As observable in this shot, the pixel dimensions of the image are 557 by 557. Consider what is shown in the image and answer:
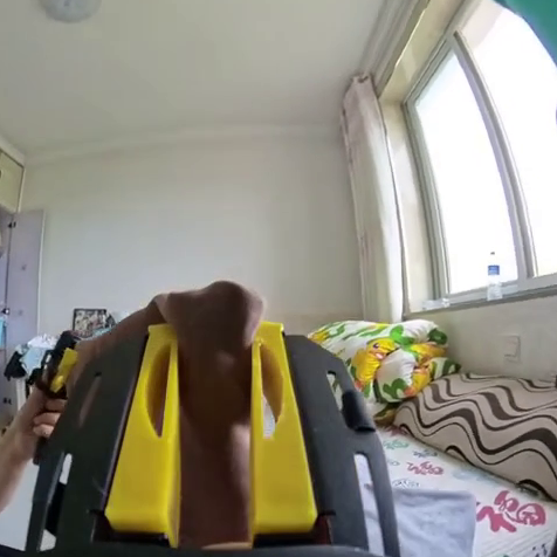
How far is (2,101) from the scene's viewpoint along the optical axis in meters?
2.013

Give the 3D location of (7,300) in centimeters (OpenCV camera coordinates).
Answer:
(-270.1, 13.1, 255.6)

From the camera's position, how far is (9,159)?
257.2 centimetres

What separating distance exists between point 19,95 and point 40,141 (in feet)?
2.384

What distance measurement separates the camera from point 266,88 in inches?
105.73

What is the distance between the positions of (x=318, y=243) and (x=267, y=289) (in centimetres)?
62.5

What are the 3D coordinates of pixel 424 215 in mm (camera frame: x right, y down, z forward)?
(1095, -482, 2372)

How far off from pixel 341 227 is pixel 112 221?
2.114m

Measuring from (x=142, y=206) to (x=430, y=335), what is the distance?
2.588m

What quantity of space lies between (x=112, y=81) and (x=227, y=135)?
119.0 cm

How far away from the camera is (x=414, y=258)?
228.3 centimetres

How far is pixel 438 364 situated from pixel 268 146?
2.483 m

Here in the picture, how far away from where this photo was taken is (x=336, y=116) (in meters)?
3.128

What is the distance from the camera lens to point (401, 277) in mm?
2211

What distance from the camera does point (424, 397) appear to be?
4.194 feet

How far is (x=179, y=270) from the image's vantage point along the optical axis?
2788 mm

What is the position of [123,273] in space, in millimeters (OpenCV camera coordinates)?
(-1389, -77, 2744)

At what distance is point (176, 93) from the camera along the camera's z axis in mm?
2571
